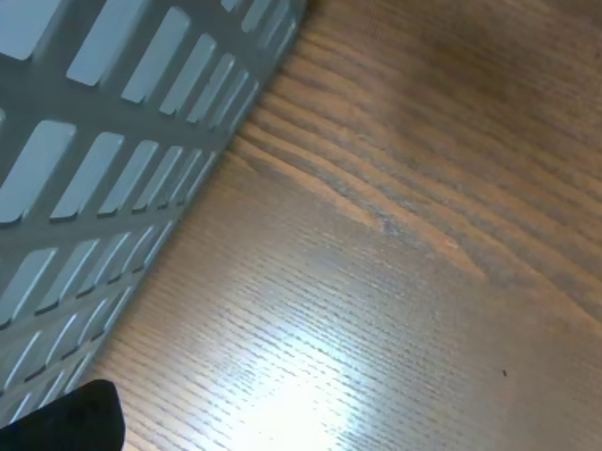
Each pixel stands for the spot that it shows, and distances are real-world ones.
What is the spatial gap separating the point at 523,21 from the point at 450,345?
17.4 cm

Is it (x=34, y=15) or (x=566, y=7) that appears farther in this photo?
(x=566, y=7)

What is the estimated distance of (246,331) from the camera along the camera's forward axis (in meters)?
0.291

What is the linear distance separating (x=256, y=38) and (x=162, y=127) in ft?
0.183

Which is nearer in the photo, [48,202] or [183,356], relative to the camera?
[48,202]

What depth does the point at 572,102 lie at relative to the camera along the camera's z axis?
25.1cm

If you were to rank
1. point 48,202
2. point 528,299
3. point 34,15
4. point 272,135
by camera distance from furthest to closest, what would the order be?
point 272,135, point 528,299, point 48,202, point 34,15

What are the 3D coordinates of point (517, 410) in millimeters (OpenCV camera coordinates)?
(114, 98, 260)

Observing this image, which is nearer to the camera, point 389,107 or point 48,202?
point 48,202

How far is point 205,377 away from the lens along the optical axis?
0.974ft

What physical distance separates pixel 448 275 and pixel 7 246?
201 millimetres

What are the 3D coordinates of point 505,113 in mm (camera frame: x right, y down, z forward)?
(107, -59, 258)

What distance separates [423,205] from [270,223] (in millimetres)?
83

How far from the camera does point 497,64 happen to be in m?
0.259

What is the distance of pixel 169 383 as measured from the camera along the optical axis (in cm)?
30.1

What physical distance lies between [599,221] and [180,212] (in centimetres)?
21.0

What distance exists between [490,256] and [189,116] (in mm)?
166

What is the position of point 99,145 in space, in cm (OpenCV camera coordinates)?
(-5.2, -2.1, 14.2)

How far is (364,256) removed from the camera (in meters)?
0.276

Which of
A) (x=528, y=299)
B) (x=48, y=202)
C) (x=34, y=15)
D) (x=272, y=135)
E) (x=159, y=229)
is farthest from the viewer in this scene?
(x=272, y=135)

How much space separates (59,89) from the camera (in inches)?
4.49

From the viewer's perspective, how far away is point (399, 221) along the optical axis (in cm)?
27.2

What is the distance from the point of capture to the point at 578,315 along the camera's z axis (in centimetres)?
25.2
